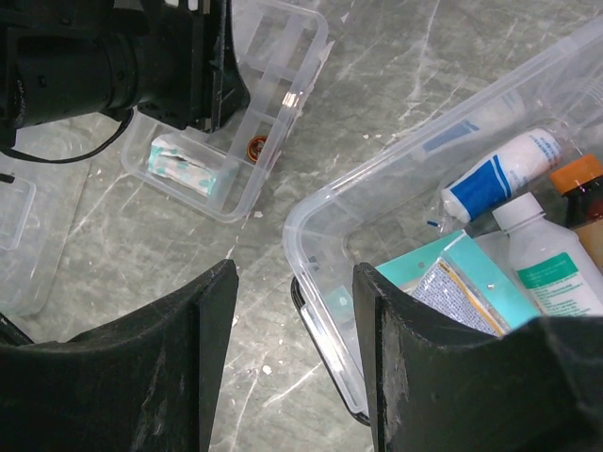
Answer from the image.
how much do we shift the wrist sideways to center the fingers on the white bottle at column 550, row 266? Roughly 157 mm right.
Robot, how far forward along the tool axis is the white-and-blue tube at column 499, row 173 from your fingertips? Around 110 mm to go.
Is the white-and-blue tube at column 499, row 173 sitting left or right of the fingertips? The white-and-blue tube at column 499, row 173? right.
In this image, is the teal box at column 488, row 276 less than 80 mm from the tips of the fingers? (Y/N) N
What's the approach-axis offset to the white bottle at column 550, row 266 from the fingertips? Estimated 46 mm.
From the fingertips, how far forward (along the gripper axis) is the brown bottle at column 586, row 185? 90 mm.
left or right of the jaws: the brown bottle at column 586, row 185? Right.
